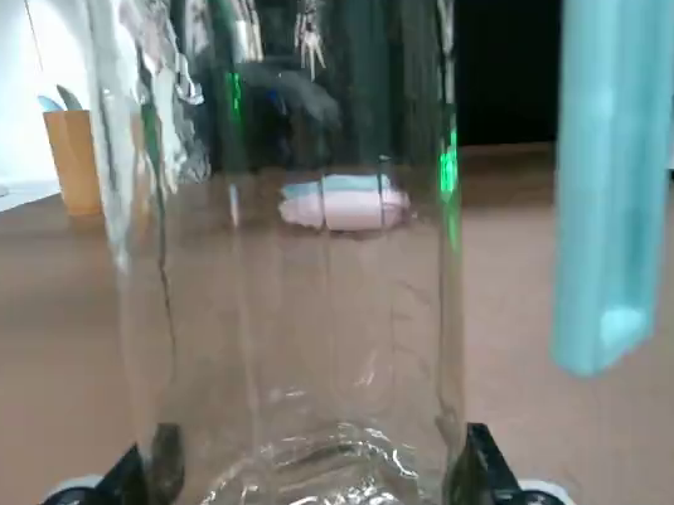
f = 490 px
Compare the point at (x=251, y=345) with the point at (x=670, y=302): which one is closer to the camera?
Options: the point at (x=670, y=302) | the point at (x=251, y=345)

the point at (x=251, y=345)

How far does the point at (x=412, y=73) lie from the point of view of this shot?
Options: 397 mm | 195 mm

195 mm

Depth to the point at (x=156, y=91), please.
Options: 70 mm | 24 mm | 120 mm | 41 mm

120 mm

Can you tell how far the point at (x=371, y=491) is from the camera?
Options: 105 mm | 172 mm

105 mm

How far is the point at (x=412, y=73) to the point at (x=432, y=273)?
Options: 307 mm | 156 mm | 79 mm | 604 mm

79 mm

